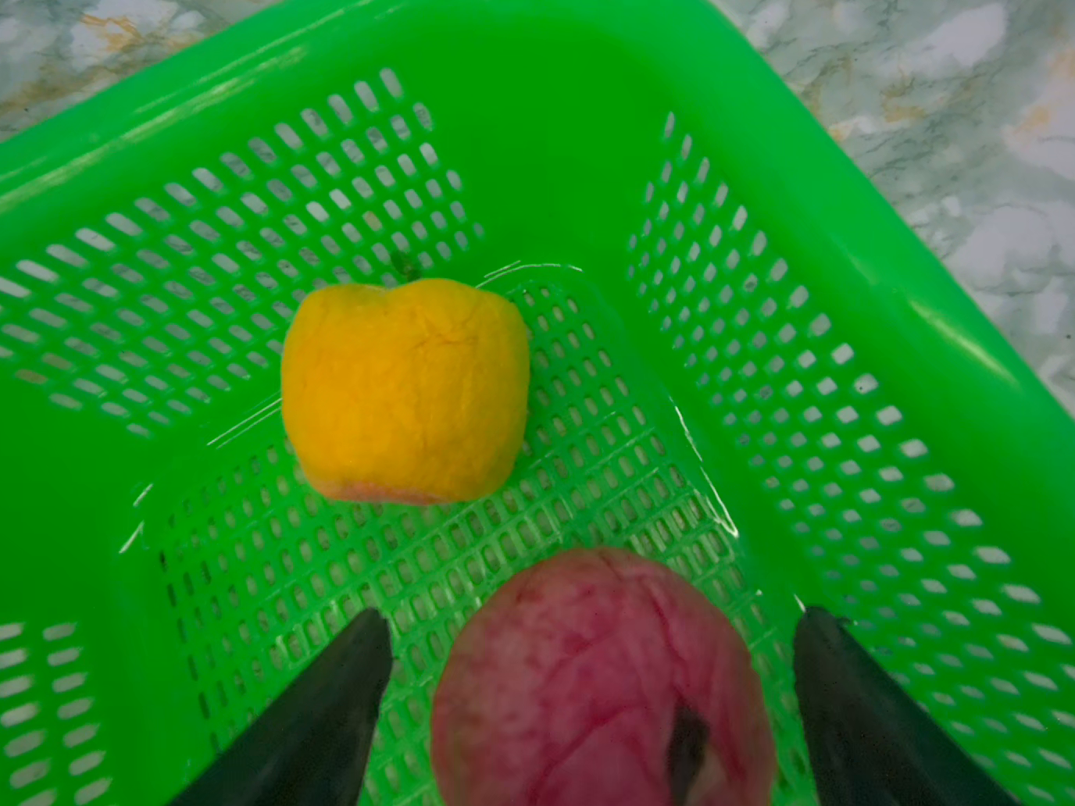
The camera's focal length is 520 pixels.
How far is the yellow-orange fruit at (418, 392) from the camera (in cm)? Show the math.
Physical size ≈ 6.2 cm
Endpoints: (282, 392), (527, 392)
Size in the image = 527 - 282 = 245 px
Distance = focal length · physical size / size in the image = 520 · 6.2 / 245 = 13.2 cm
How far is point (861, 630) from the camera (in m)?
0.148
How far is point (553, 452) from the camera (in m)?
0.179
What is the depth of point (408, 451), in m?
0.131
